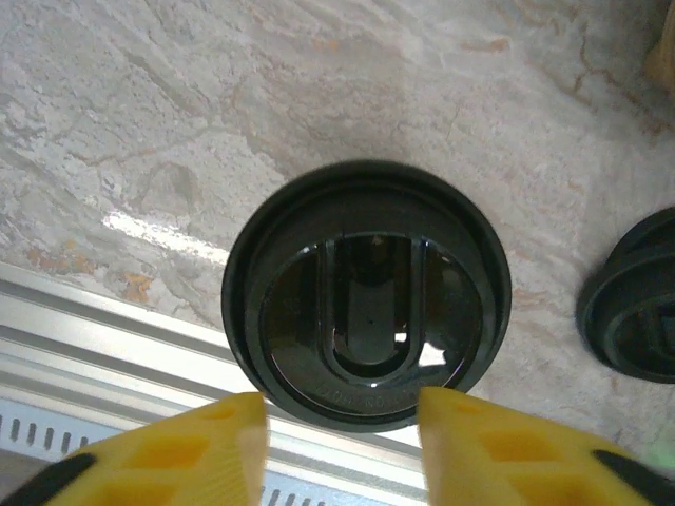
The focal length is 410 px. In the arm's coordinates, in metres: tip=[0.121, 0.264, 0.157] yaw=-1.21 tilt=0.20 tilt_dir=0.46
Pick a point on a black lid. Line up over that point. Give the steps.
Black lid: pixel (365, 296)
Going straight down, the gripper lands at: (344, 357)
Gap right in the picture ≈ 0.006 m
Gap up in the picture ≈ 0.018 m
Picture right, in the arm's axes = (cos(yaw), sin(yaw)) = (cos(-1.21), sin(-1.21)) = (0.353, -0.936)
Picture up, in the arm's axes = (-sin(yaw), cos(yaw)) = (0.936, 0.353)
Move = gap right × picture right + gap up × picture up = 0.006 × (0.353, -0.936) + 0.018 × (0.936, 0.353) = (0.019, 0.001) m
Target = tip + move = (0.121, 0.264) + (0.019, 0.001) = (0.140, 0.265) m
Distance to move = √(0.019² + 0.001²) = 0.019 m
Lined up to begin with (within 0.02 m)? 0.019 < 0.02, so yes
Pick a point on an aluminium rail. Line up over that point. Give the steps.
Aluminium rail: pixel (127, 348)
Going straight down, the gripper lands at: (344, 357)
Gap right in the picture ≈ -0.136 m
Gap up in the picture ≈ -0.058 m, after correcting for the viewing angle (in raw pixels, the point is above the landing spot)
Picture right, in the arm's axes = (cos(yaw), sin(yaw)) = (cos(-1.21), sin(-1.21)) = (0.353, -0.936)
Picture up, in the arm's axes = (-sin(yaw), cos(yaw)) = (0.936, 0.353)
Move = gap right × picture right + gap up × picture up = -0.136 × (0.353, -0.936) + (-0.058) × (0.936, 0.353) = (-0.102, 0.107) m
Target = tip + move = (0.121, 0.264) + (-0.102, 0.107) = (0.019, 0.371) m
Distance to move = √((-0.102)² + 0.107²) = 0.148 m
Lined up to begin with (within 0.02 m)? 0.148 ≥ 0.02, so no
